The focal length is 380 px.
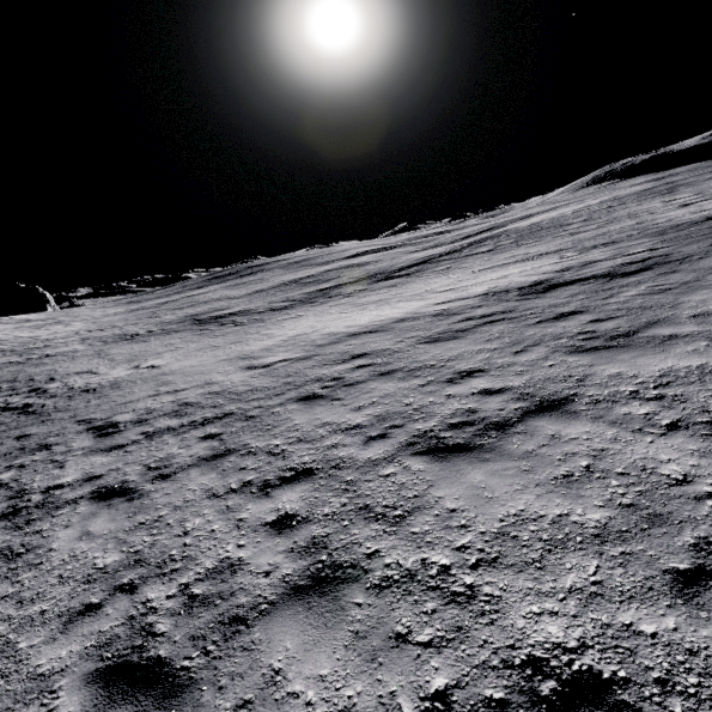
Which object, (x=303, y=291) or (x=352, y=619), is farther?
(x=303, y=291)

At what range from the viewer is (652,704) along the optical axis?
2.34 metres

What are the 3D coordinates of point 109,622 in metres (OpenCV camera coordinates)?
(-2.58, 2.78, 4.08)

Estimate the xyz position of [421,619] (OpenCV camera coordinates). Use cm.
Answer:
(55, 218, 322)

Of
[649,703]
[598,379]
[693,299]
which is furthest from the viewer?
[693,299]

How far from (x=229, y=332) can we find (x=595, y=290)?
1867 cm

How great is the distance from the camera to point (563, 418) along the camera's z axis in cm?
547

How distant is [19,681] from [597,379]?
26.4 feet

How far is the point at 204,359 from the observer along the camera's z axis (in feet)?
55.1

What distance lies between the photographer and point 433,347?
10.3m

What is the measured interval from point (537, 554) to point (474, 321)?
911 cm

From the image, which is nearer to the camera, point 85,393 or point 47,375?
point 85,393

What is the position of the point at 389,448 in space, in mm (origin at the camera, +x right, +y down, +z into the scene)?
(515, 1416, 5925)

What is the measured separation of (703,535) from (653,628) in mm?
1072

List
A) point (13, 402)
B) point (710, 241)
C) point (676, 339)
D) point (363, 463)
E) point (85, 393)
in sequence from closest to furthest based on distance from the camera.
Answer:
point (363, 463)
point (676, 339)
point (710, 241)
point (85, 393)
point (13, 402)

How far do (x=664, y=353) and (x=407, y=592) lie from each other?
20.0 ft

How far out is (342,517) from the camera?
15.4 ft

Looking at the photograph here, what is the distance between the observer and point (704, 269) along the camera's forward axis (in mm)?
10180

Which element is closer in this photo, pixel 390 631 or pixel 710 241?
pixel 390 631

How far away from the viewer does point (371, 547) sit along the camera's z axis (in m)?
4.11

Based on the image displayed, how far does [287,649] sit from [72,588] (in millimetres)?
3264

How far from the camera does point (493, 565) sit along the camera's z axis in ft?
11.5

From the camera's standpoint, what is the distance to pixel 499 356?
8462 mm
